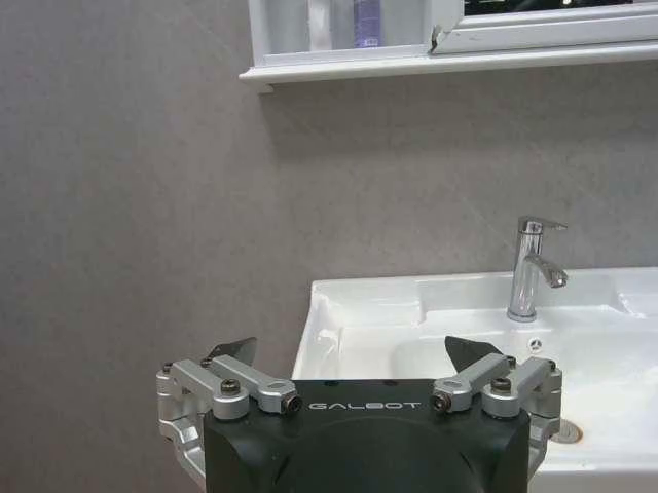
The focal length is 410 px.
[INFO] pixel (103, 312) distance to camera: 33.5 in
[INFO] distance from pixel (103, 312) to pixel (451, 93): 32.6 in
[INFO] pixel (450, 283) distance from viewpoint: 30.5 in
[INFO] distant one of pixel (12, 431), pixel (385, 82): pixel (12, 431)
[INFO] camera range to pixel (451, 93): 28.2 in
